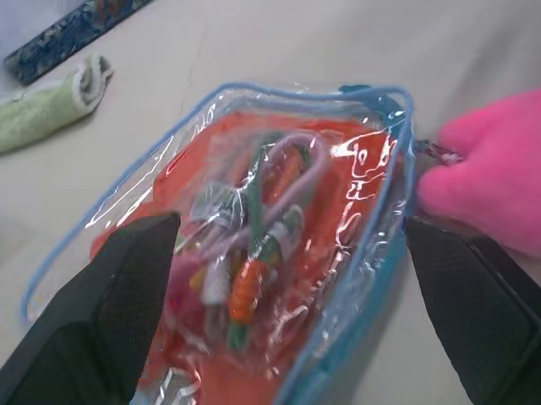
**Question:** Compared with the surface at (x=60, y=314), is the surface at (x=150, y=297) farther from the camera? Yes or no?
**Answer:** yes

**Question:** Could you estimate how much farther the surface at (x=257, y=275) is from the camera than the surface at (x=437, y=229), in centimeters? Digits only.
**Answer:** 5.5

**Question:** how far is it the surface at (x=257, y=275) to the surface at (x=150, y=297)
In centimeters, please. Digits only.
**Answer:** 6.5

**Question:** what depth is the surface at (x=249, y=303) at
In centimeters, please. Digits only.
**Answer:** 13.4

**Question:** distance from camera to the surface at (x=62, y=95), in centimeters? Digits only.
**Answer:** 45.4

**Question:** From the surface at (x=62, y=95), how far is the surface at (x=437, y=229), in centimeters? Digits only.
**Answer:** 51.9

